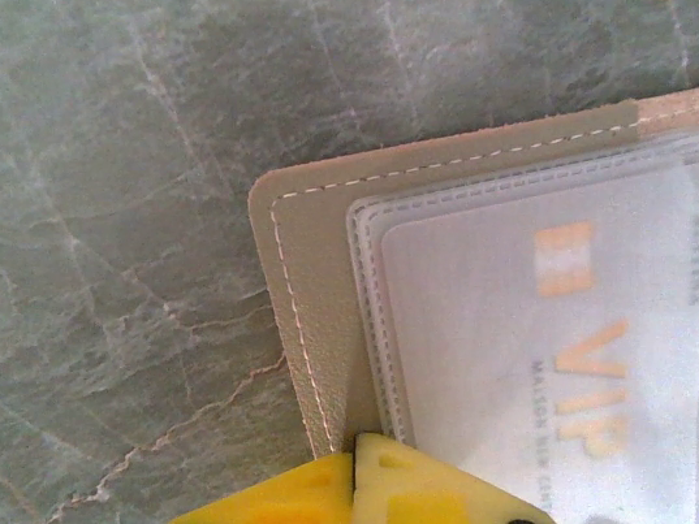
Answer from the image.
Estimate depth: point (60, 105). Tell me briefly.
Answer:
Around 2.8 inches.
Point (212, 510) — depth? Tell me briefly.
Answer:
Looks like 2.7 inches.
Say whether point (346, 359) is located less than 4.3 inches from the camera that shot this. Answer yes or no.
Answer:
yes
What is the depth value of point (689, 134)? Tell me briefly.
Answer:
About 3.1 inches from the camera.
Depth reading at point (20, 475)? Tell me briefly.
Answer:
About 3.5 inches from the camera.
What's the distance between point (60, 105) and point (305, 369)? Tell me briefly.
Answer:
I get 2.1 inches.
